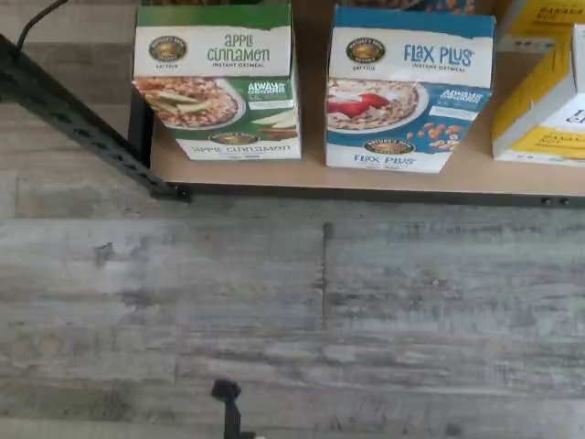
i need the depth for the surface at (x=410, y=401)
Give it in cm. 65
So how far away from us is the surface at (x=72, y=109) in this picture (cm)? 40
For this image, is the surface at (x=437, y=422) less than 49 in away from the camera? Yes
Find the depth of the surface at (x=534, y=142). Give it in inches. 21
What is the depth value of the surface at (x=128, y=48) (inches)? 29
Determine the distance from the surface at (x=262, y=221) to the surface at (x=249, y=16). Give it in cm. 30
